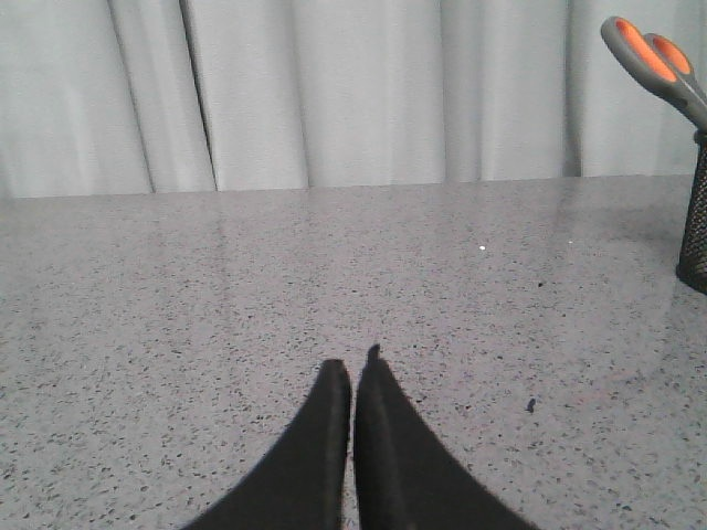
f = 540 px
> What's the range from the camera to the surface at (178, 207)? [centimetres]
The camera is 56.4 cm from the surface at (178, 207).
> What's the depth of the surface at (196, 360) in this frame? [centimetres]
I'd say 29.9 cm.
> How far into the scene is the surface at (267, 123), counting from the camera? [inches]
I'd say 22.8 in.
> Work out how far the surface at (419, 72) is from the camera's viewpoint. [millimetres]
Close to 562 mm.
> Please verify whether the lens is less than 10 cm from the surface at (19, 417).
no
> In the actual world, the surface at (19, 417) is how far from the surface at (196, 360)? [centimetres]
About 8.4 cm, straight-line.
